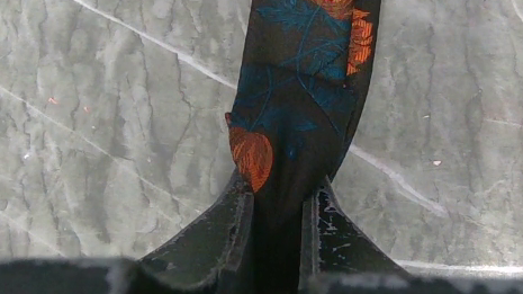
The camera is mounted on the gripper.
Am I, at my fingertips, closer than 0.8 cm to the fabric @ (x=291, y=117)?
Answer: nope
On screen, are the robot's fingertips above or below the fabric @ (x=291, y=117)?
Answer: below
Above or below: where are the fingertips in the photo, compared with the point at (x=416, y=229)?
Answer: above
